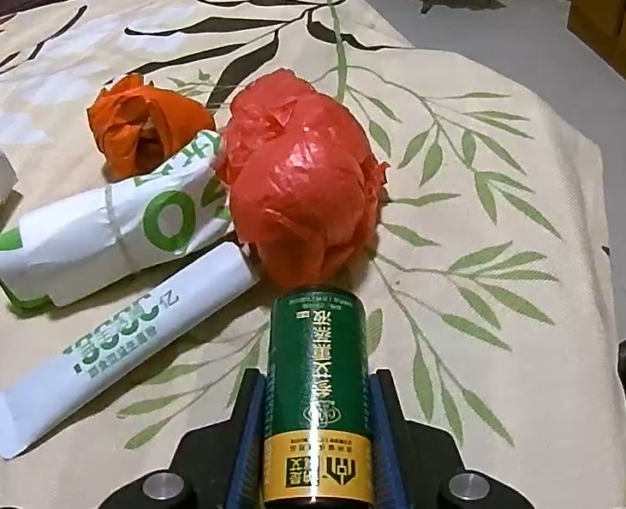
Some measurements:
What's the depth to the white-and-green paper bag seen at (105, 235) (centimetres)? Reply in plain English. The white-and-green paper bag seen at (105, 235) sits about 15.6 cm away.
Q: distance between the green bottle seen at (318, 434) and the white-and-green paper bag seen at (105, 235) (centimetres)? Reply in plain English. Best guess: 9.6 cm.
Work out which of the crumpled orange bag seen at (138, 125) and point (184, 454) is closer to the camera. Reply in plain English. Point (184, 454) is closer to the camera.
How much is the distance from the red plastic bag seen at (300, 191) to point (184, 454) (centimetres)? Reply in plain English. Looks like 7.8 cm.
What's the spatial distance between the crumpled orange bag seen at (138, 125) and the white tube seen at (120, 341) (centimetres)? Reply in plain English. Looks like 8.2 cm.
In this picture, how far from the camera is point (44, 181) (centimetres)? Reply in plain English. I'd say 21.5 cm.
